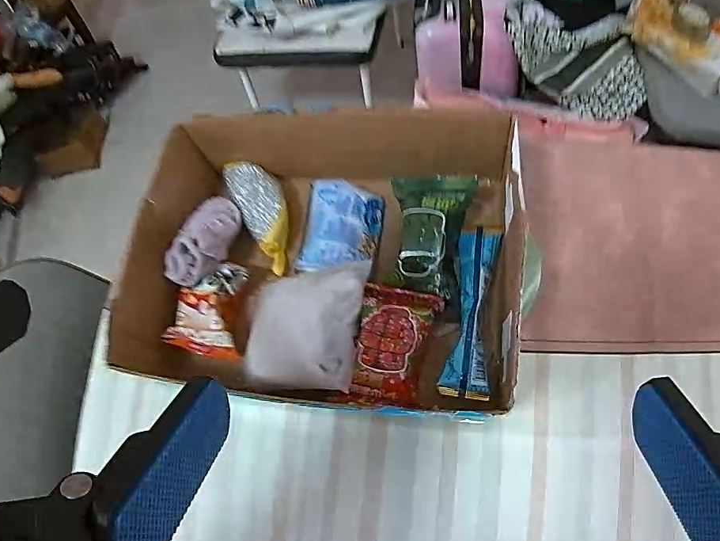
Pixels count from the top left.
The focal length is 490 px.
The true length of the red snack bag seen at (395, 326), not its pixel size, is 3.9 in.
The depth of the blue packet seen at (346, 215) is 18.2 in.
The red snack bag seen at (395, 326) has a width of 2.2 in.
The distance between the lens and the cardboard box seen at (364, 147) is 18.7 in.
